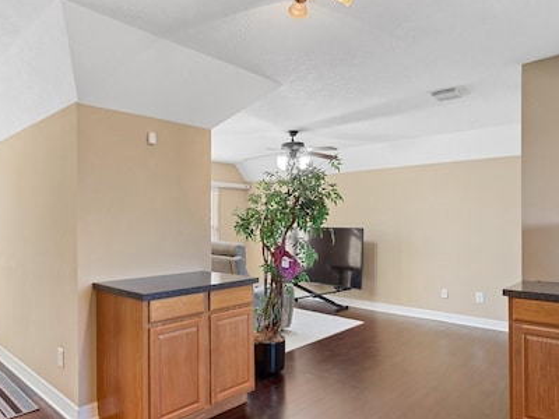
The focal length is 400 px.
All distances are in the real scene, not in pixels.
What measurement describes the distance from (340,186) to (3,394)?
553cm

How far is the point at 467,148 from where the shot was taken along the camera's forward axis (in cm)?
563

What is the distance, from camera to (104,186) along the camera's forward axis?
271 cm

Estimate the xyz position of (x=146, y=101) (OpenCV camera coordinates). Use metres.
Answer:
(-1.01, -0.81, 2.90)

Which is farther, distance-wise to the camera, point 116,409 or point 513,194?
point 513,194

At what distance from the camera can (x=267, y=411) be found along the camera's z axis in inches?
112

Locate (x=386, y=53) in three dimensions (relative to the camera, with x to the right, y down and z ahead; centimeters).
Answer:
(73, -109, 299)

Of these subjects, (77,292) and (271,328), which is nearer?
(77,292)

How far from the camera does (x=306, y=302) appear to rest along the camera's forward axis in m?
6.70

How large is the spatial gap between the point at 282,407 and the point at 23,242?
2577mm

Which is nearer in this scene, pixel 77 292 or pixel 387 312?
pixel 77 292

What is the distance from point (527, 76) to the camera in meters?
3.23

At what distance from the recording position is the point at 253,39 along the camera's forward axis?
2.64 meters

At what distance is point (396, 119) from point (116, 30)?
3.32 m

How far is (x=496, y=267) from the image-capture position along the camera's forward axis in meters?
5.52

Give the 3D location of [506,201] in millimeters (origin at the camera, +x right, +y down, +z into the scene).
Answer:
(2821, -80, 5498)

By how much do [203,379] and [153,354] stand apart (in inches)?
18.6

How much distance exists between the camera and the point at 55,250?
2748 millimetres

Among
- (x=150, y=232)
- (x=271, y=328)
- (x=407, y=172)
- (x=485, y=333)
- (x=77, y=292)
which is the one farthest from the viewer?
(x=407, y=172)

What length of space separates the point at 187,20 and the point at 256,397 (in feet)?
8.92

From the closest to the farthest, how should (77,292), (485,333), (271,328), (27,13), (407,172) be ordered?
(27,13)
(77,292)
(271,328)
(485,333)
(407,172)

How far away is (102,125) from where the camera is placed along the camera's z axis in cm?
272

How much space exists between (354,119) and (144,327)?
3.38 m
